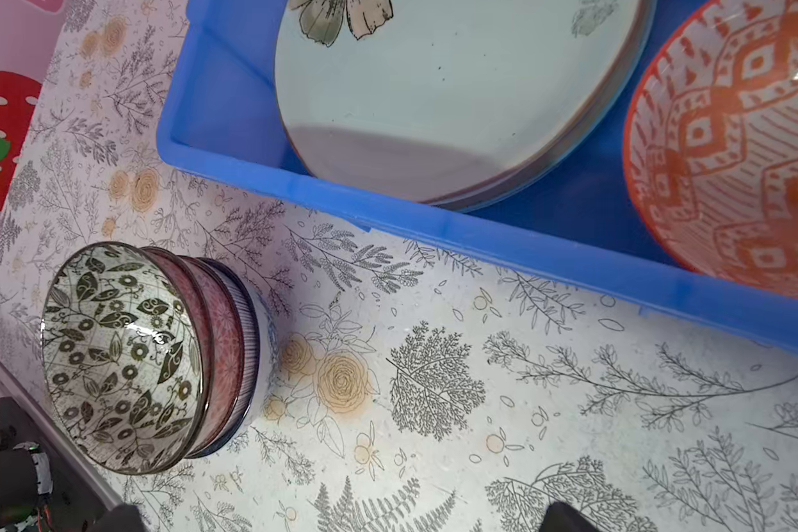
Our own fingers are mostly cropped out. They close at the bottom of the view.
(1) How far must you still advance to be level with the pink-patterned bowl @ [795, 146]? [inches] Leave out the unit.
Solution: 4.7
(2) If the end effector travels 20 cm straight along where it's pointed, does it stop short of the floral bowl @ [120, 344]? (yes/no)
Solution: No.
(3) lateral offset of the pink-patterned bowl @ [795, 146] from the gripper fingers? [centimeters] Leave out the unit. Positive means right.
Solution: 18.8
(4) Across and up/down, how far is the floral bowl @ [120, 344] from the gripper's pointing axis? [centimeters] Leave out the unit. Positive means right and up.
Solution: -13.9, -7.0
